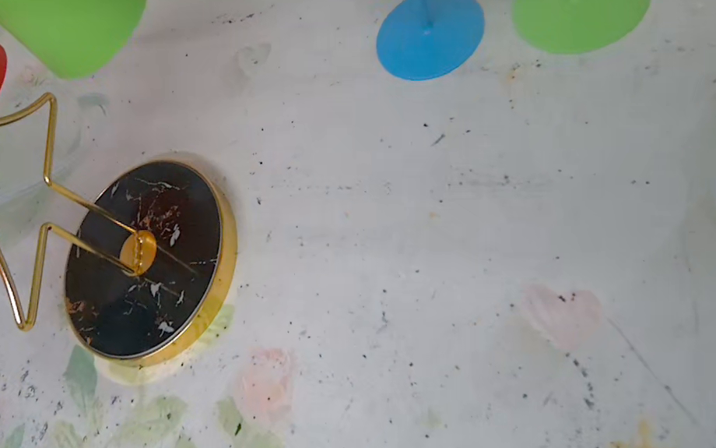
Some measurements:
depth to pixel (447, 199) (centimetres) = 35.4
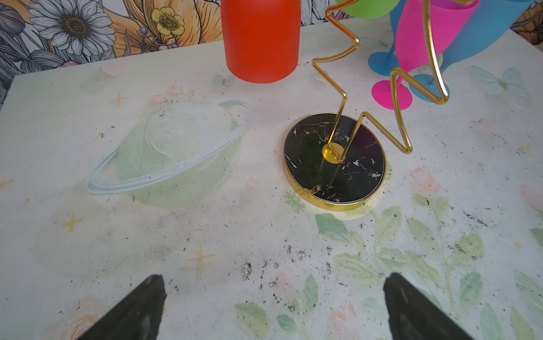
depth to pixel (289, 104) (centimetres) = 41.7
